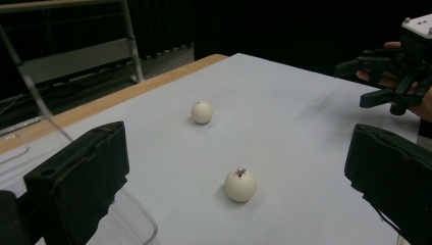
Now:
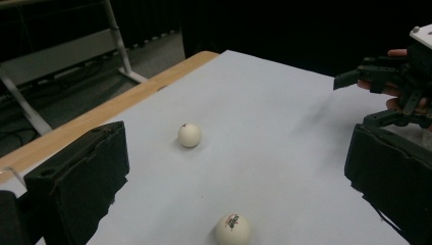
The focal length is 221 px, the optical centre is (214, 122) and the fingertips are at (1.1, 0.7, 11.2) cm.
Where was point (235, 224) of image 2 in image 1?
[243, 174]
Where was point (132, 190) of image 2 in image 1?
[147, 155]
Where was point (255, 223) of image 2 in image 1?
[259, 182]
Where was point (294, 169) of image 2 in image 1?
[298, 146]
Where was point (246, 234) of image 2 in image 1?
[252, 184]
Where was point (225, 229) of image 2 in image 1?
[234, 178]
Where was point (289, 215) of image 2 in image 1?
[292, 180]
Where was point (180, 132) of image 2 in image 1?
[194, 108]
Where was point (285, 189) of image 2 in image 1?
[289, 160]
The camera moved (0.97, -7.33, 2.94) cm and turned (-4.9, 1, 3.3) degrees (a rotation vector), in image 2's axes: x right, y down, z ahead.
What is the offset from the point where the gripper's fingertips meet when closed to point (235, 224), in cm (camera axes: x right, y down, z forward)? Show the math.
Same point in image 1: (243, 174)
Lens distortion: small
Corrected for the turn = (243, 174) rotated by (4.9, -1, -3.3) degrees = (241, 153)
Parallax in y = 153 - 224 = -71 px
Pixels from centre = 153 - 122 = 31 px
Depth = (focal length × move down - pixels from centre × move ahead) / parallax = (221 × (-7.33) - 31 × 2.94) / (-71) = (-1619.93 - 91.14) / (-71) = -1711.07 / (-71) = 24.1 cm
Right of the camera = (x - centre x) × depth / focal length = (235 - 214) × 24.1 / 221 = 2.3 cm
Down from the camera = (y - centre y) × depth / focal length = (224 - 122) × 24.1 / 221 = 11.1 cm
Offset = (right, down, depth) - fingertips = (2.3, 11.1, 24.1) - (1.1, 0.7, 11.2) = (1.2, 10.4, 12.9) cm
Between the fingers? no
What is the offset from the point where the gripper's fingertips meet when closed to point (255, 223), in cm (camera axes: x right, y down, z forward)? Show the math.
Same point in image 1: (259, 182)
Lens distortion: small
Corrected for the turn = (259, 182) rotated by (4.9, -1, -3.3) degrees = (257, 159)
Parallax in y = 159 - 223 = -64 px
Pixels from centre = 159 - 122 = 37 px
Depth = (focal length × move down - pixels from centre × move ahead) / parallax = (221 × (-7.33) - 37 × 2.94) / (-64) = (-1619.93 - 108.78) / (-64) = -1728.71 / (-64) = 27.0 cm
Right of the camera = (x - centre x) × depth / focal length = (255 - 214) × 27.0 / 221 = 5.0 cm
Down from the camera = (y - centre y) × depth / focal length = (223 - 122) × 27.0 / 221 = 12.3 cm
Offset = (right, down, depth) - fingertips = (5.0, 12.3, 27.0) - (1.1, 0.7, 11.2) = (3.9, 11.6, 15.8) cm
Between the fingers? no
